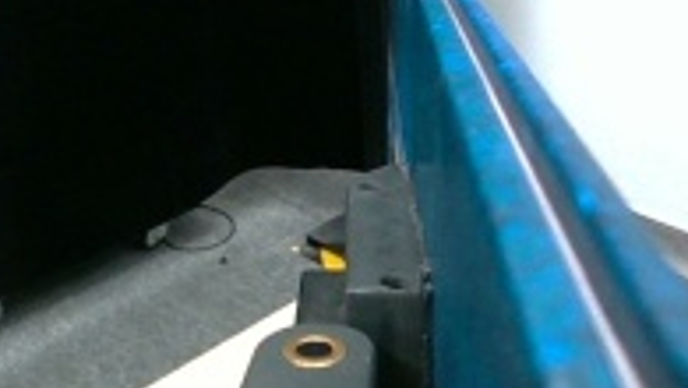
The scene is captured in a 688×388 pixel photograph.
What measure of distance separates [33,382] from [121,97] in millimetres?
583

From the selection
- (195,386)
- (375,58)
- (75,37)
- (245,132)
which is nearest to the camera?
(195,386)

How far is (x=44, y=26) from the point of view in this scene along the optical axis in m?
1.366

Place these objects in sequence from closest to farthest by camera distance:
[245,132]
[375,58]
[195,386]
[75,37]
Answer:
[195,386]
[75,37]
[375,58]
[245,132]

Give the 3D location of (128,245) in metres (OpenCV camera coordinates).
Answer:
(-0.527, 0.126, 1.911)

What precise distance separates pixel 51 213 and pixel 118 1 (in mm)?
442

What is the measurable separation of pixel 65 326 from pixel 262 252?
46.4 centimetres

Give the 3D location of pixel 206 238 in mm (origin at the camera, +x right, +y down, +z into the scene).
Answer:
(-337, 109, 1917)

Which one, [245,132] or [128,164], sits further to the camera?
[245,132]

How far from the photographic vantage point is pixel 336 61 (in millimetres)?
1676

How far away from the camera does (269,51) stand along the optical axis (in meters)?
1.705

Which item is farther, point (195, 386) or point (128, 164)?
point (128, 164)

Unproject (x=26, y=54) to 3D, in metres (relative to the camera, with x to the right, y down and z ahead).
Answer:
(-0.558, -0.246, 1.366)

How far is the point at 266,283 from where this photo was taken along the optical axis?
173.4 centimetres

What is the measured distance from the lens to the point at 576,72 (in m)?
1.658

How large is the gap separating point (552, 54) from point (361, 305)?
1.699 metres

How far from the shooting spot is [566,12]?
5.303ft

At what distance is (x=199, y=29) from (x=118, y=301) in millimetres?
625

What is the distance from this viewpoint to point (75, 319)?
167.8 centimetres

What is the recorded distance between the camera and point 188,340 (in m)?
1.588

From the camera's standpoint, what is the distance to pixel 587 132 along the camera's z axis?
1.704m

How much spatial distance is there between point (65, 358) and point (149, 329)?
172mm
